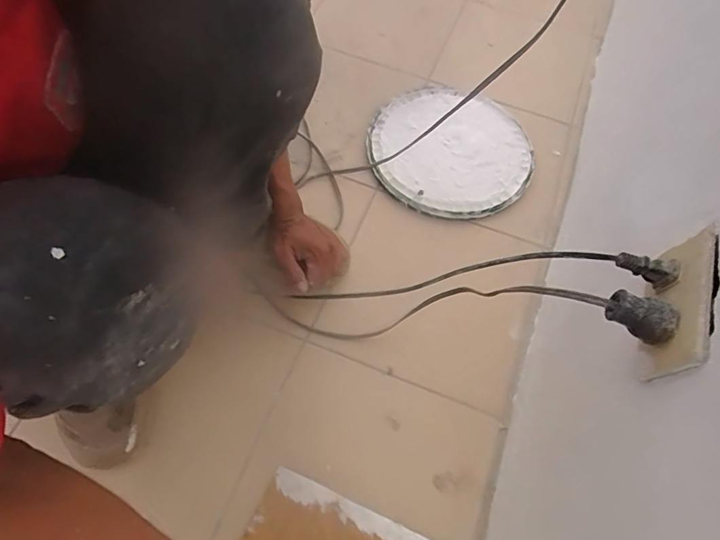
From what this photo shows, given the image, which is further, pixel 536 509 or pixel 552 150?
pixel 552 150

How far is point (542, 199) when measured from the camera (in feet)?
2.705

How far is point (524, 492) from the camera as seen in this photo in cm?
54.1

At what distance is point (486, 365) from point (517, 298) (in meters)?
0.134

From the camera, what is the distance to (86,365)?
0.202 metres

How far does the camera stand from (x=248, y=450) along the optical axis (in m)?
0.575

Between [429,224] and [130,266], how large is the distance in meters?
0.603

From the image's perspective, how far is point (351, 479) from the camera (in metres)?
0.566

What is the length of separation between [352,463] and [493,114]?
692 millimetres

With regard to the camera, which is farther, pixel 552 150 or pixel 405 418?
pixel 552 150

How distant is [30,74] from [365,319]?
20.19 inches

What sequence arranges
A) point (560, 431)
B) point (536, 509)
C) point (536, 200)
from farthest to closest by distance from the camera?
point (536, 200) → point (560, 431) → point (536, 509)

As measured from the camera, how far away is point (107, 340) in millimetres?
204

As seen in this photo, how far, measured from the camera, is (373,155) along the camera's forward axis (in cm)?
79.4

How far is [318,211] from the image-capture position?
0.758 metres

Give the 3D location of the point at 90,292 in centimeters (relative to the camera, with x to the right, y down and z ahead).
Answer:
(-12.3, 1.0, 19.8)

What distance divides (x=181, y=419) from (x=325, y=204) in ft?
1.331

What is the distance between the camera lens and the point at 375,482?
0.567m

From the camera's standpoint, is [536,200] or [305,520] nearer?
[305,520]

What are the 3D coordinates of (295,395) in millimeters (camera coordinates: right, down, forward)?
(-92, 178, 617)

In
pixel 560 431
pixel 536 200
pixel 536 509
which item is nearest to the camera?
pixel 536 509

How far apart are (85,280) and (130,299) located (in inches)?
0.81

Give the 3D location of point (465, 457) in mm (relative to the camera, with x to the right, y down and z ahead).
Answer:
(142, 253, 584)
